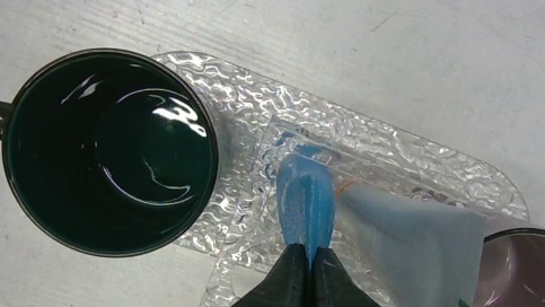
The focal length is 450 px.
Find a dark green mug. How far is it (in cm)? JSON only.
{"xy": [110, 140], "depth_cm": 25.9}
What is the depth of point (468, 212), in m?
0.121
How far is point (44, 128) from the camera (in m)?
0.200
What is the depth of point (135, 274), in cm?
28.5
